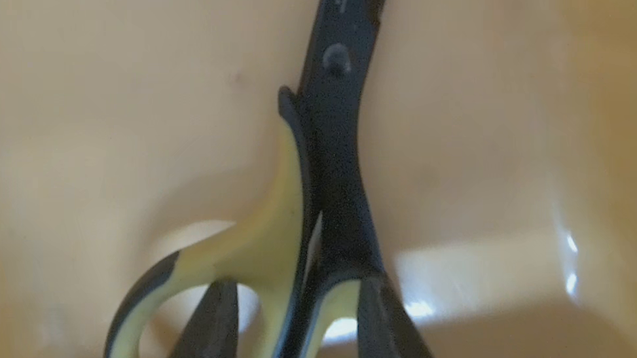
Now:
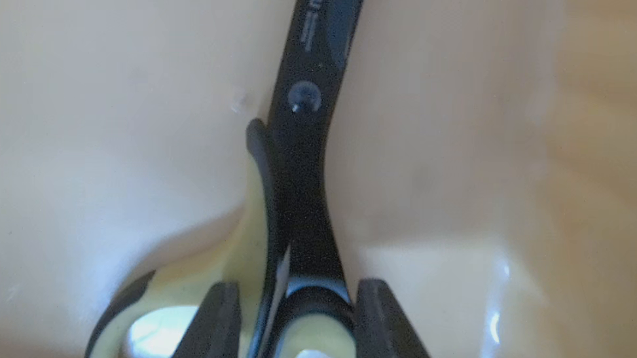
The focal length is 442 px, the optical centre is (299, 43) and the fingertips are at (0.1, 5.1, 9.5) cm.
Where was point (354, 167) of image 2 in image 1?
[389, 129]
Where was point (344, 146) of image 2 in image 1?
[377, 110]
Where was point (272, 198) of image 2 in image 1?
[307, 165]
